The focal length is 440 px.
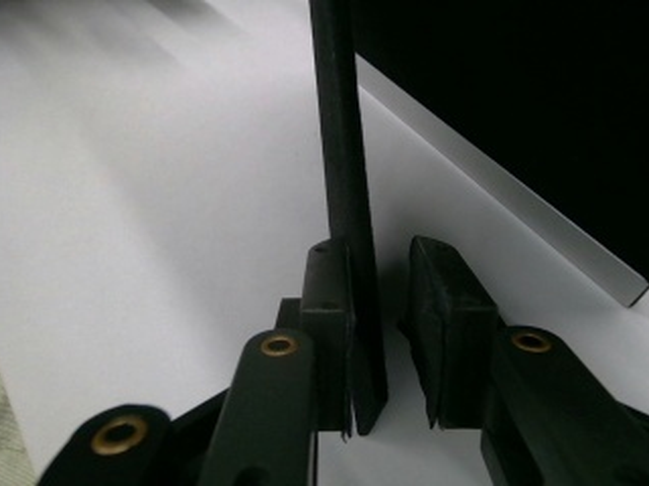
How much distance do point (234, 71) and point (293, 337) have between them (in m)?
0.19

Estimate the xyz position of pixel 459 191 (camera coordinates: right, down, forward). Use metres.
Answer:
(0.052, -0.020, 0.166)

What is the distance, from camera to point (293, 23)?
23.8 centimetres

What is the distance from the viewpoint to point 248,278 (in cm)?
16.5

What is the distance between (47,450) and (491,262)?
162 mm

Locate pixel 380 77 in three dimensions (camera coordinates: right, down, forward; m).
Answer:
(0.023, -0.069, 0.182)

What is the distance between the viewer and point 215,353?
0.15 m

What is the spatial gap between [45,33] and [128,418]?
300 mm

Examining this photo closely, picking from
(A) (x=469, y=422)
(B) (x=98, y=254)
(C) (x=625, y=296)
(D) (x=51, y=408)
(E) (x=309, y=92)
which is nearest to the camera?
(A) (x=469, y=422)

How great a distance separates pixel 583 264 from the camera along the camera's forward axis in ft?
0.47

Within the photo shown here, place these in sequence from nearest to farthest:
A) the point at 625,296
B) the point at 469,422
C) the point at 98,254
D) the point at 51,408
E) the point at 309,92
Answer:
the point at 469,422 → the point at 625,296 → the point at 51,408 → the point at 98,254 → the point at 309,92

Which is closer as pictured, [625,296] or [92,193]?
[625,296]

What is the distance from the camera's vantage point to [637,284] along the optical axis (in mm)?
126

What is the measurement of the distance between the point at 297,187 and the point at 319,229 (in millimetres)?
24

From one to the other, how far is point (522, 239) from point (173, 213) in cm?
13.8

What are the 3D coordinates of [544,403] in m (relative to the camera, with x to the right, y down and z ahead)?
(0.029, 0.021, 0.057)

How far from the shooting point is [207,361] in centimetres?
15.2

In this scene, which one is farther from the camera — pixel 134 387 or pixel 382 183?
pixel 382 183

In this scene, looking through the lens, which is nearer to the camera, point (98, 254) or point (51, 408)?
point (51, 408)

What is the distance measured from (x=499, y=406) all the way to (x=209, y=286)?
120 millimetres

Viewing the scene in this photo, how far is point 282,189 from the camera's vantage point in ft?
0.60

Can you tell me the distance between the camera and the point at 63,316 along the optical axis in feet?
0.57

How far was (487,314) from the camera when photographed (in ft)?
0.24
